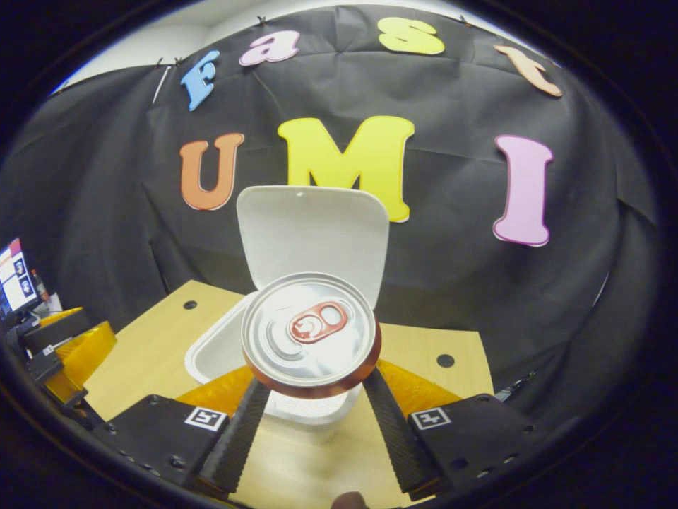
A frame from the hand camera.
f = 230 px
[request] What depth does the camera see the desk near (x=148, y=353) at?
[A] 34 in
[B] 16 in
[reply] [B] 16 in
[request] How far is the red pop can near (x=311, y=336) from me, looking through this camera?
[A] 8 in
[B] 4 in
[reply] [B] 4 in
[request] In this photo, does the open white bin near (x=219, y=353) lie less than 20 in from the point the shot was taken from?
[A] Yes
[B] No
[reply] [A] Yes
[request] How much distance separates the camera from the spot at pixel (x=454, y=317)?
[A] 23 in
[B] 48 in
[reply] [A] 23 in
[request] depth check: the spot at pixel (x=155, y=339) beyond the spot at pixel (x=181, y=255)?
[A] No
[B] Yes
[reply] [A] No
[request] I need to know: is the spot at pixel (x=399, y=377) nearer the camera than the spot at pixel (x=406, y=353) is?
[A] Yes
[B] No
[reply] [A] Yes
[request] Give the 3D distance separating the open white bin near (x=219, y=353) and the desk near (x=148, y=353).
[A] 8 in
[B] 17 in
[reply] [B] 17 in
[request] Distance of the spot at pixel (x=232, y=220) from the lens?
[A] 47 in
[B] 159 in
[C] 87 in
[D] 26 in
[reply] [D] 26 in
